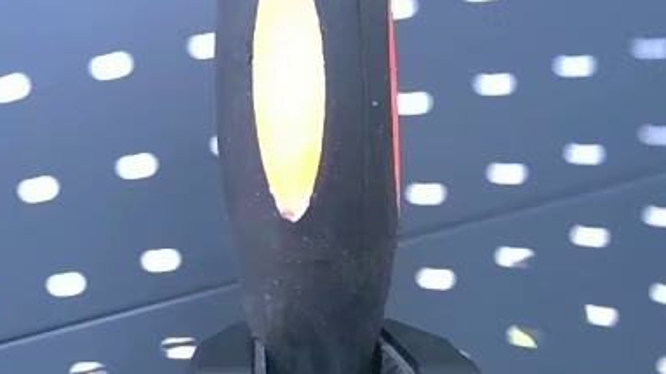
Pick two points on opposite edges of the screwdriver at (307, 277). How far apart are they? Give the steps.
True size ≈ 1.9 cm
Edges: (241, 281), (390, 273)
Apparent size = sqrt((390 - 241)^2 + (281 - 273)^2) = 149 px
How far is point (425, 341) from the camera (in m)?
0.086
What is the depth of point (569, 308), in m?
0.182
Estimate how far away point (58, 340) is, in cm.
16.0
